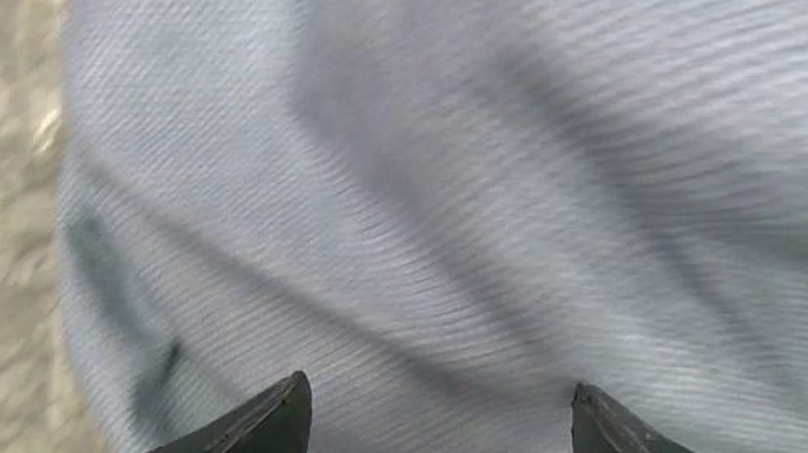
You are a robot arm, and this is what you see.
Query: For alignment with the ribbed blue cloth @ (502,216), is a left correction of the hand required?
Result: No.
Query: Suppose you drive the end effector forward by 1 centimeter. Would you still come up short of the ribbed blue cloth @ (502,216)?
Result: Yes.
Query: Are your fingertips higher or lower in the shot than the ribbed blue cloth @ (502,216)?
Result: Lower.
